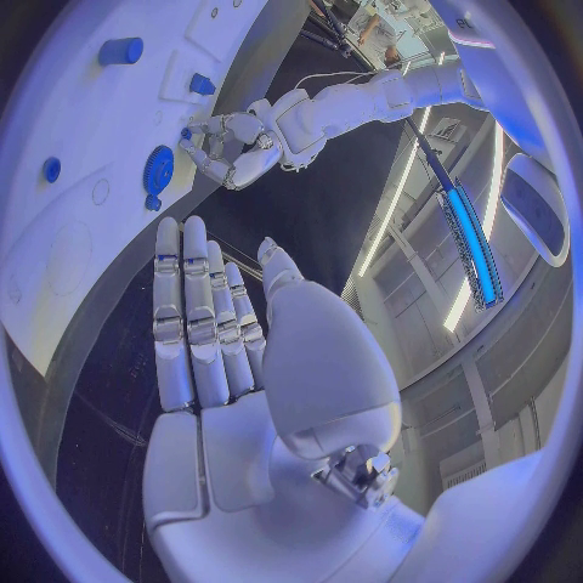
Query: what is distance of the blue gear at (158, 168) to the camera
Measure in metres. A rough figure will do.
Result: 0.16
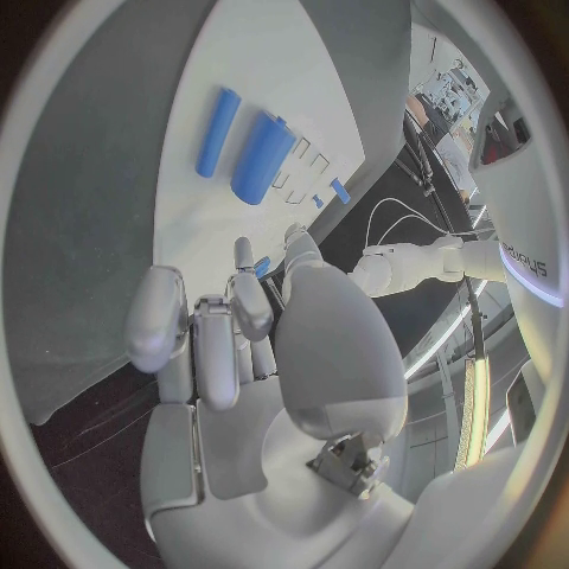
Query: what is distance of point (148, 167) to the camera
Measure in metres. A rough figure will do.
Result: 0.08
